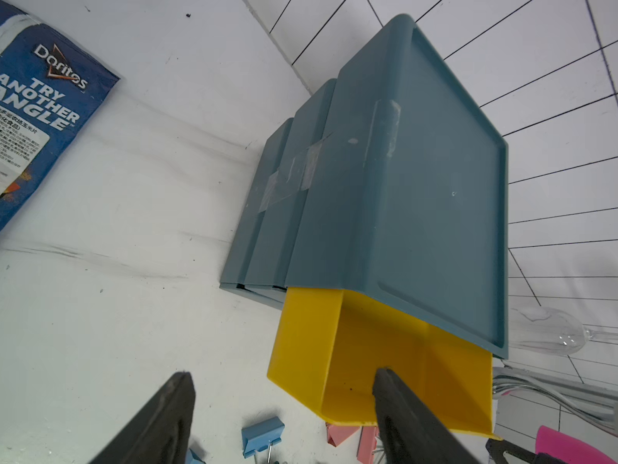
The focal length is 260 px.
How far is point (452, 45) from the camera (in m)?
0.328
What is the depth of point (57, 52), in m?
0.251
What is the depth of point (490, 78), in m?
0.331
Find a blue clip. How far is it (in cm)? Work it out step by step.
Location: (262, 435)
Opposite edges: (243, 444), (283, 428)
Size in the image = √((283 − 243)² + (444 − 428)²) = 43 px
Physical size ≈ 5.2 cm
Distance = focal length × physical size ÷ size in the image = 260 × 5.2 ÷ 43 = 31.4 cm
